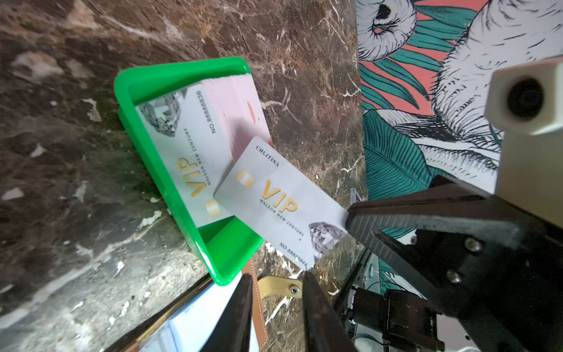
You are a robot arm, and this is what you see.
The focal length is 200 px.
Query: Check this for me: is the white VIP credit card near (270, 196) narrower than 0.08 m?
Result: Yes.
Query: Given the location of the white VIP credit card near (270, 196), what camera-frame translation (left/right, up/down, forward/back) would bring the green tray near (225, 241) to it?
Result: Right 0.039 m, up 0.041 m, back 0.041 m.
